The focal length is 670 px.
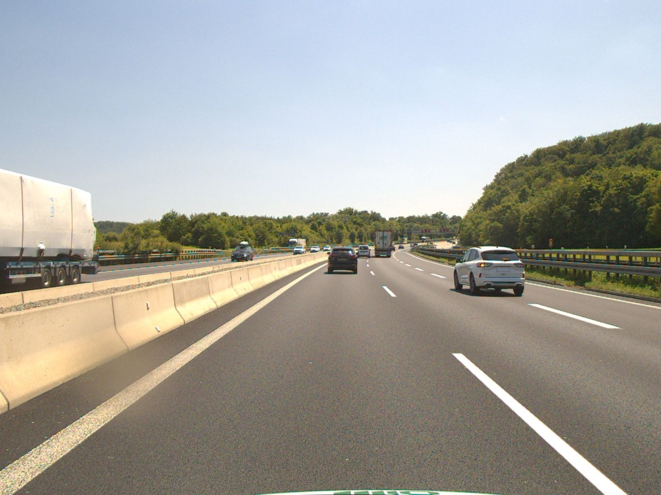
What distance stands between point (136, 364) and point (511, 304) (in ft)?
41.7

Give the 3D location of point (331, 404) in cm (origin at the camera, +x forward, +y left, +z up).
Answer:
(651, -1, -146)

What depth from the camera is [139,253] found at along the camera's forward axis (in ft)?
198

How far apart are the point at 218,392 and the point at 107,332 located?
2988 millimetres

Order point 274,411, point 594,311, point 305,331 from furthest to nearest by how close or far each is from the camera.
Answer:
point 594,311 → point 305,331 → point 274,411

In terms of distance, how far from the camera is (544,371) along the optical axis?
324 inches

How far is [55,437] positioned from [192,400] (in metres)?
1.59

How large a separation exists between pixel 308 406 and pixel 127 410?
5.57ft

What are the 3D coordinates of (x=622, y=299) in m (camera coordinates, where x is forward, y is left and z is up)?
(21.20, -9.40, -1.60)

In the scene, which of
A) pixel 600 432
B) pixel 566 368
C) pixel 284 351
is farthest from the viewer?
pixel 284 351

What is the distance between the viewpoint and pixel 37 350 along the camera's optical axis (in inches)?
283

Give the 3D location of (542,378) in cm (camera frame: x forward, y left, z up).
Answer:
(796, -255, -150)

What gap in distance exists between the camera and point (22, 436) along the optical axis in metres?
5.42

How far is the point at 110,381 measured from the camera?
298 inches

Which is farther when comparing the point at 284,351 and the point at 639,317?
the point at 639,317

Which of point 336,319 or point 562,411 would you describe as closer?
point 562,411

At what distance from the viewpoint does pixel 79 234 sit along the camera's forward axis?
2847 cm

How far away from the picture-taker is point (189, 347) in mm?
10245

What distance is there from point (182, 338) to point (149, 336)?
605mm

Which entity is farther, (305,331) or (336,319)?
(336,319)

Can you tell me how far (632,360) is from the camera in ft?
30.0

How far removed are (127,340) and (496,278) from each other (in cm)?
1448

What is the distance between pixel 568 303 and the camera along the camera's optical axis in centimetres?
1932
